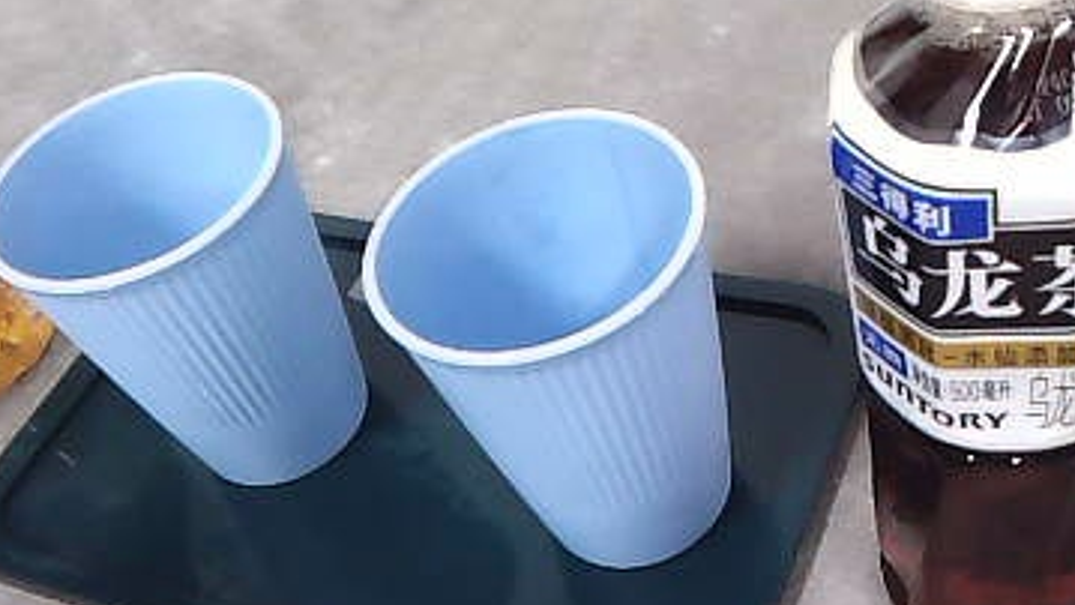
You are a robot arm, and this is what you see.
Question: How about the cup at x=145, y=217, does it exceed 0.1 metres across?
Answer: no

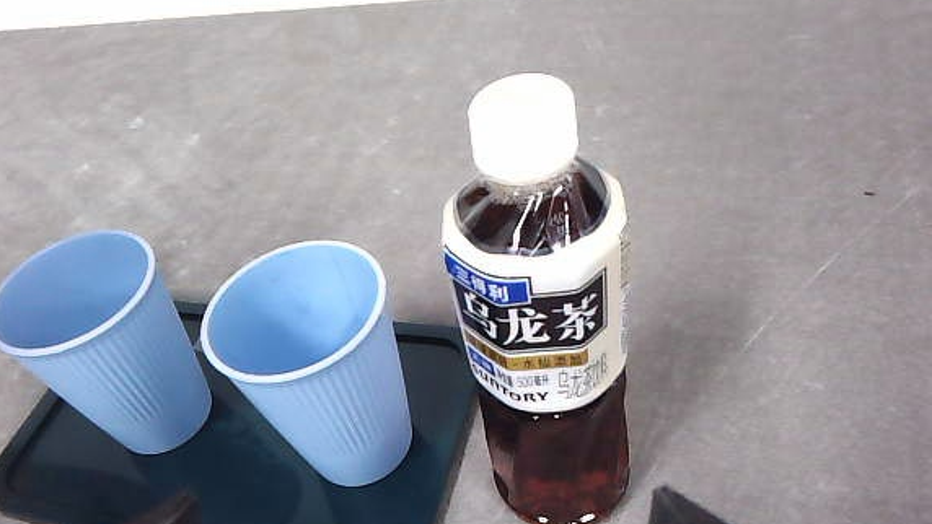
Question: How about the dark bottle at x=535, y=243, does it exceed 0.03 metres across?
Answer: yes

